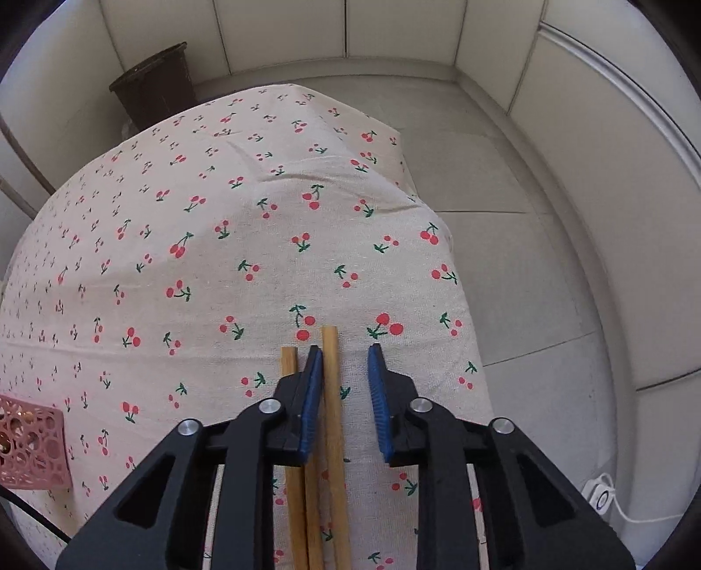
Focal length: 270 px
which nearer the spot at column 534, row 210 vs the spot at column 455, row 366: spot at column 455, row 366
measured depth of the spot at column 203, row 257 (millimetres): 139
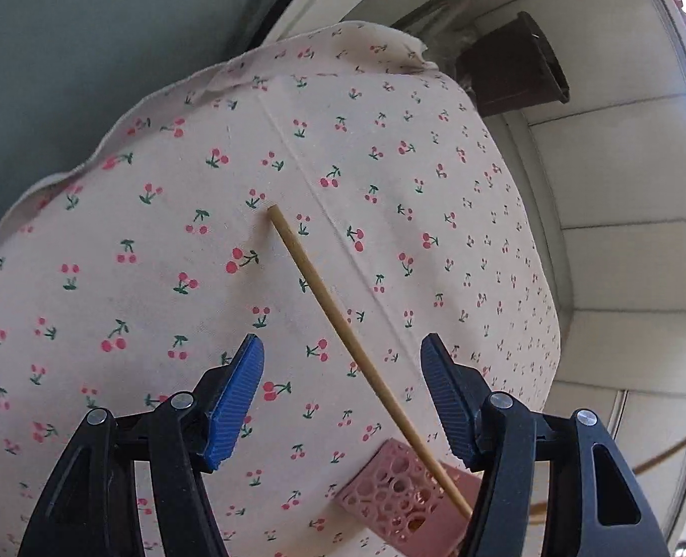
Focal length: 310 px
which nearer the spot at column 409, row 355 vs the spot at column 542, row 288: spot at column 409, row 355
measured depth of the spot at column 226, row 260 (millimetres): 160
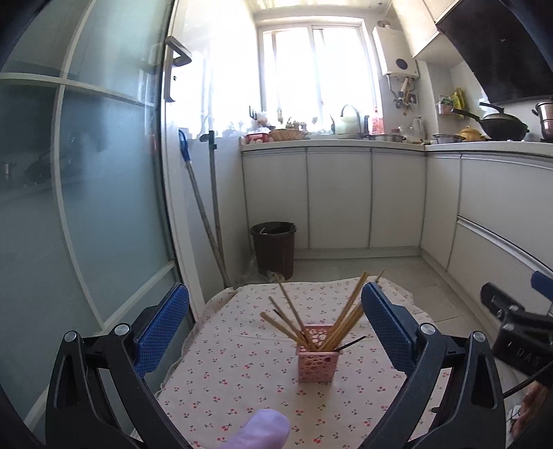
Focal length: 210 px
which nearer the spot at column 372, row 91 vs the spot at column 240, row 341: spot at column 240, row 341
measured depth of the spot at column 308, row 107 (millimetres): 1714
